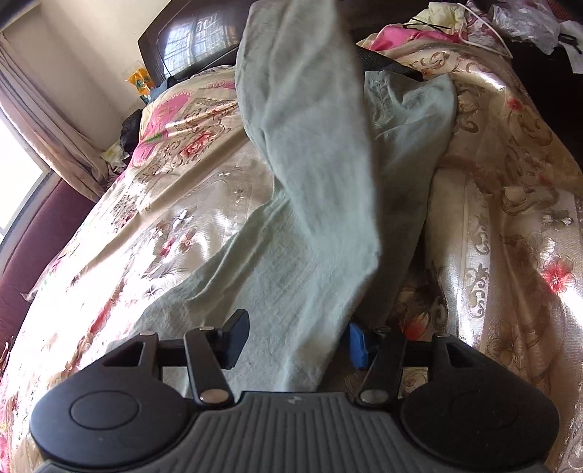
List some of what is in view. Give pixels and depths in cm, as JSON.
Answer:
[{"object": "shiny floral satin bedspread", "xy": [153, 226], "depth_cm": 44.2}]

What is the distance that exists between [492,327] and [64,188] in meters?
2.335

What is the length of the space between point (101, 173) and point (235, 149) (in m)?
1.868

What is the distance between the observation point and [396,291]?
151mm

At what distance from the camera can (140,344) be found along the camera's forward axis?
0.080 m

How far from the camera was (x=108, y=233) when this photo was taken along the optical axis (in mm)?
598

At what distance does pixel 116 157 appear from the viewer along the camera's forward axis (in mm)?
1642

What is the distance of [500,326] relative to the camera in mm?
95

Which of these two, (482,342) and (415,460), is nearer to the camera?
(415,460)

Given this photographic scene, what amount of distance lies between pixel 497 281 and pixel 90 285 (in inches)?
24.71

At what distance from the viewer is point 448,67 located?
0.275 m

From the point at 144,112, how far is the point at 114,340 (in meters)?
1.340

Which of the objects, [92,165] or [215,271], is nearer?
[215,271]

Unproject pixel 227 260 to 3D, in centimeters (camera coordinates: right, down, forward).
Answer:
(-4.8, 0.7, 19.5)

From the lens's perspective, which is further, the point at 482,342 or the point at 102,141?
the point at 102,141

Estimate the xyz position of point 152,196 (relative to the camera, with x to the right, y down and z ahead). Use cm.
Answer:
(-33.2, -12.9, 57.4)

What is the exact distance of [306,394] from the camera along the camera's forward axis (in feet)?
0.198

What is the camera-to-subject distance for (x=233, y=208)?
1.075 ft
